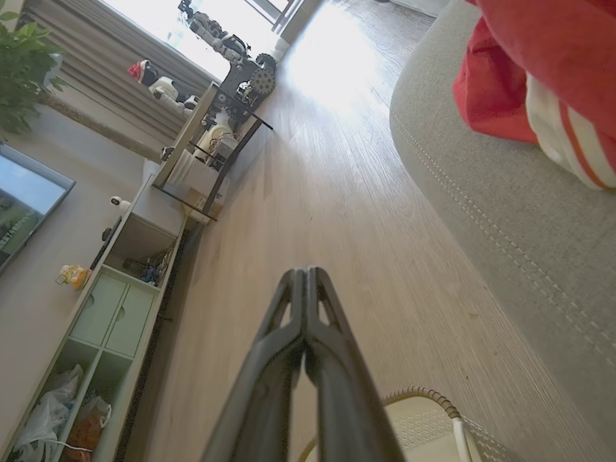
I need the actual distance from the point at (148, 66) to the point at (523, 385), not the on-screen one. I need it in feet. A rough figure will do. Digits only.
Answer:
12
distance from camera to the point at (82, 160) in feet? A rough figure will do. Digits only.
Answer:
9
Say the depth of the point at (88, 373). I need it in feet. A rough figure will do. Digits only.
Answer:
5
How far back from the lens is the point at (43, 172) in feet? A rough figure will do. Digits only.
Answer:
8
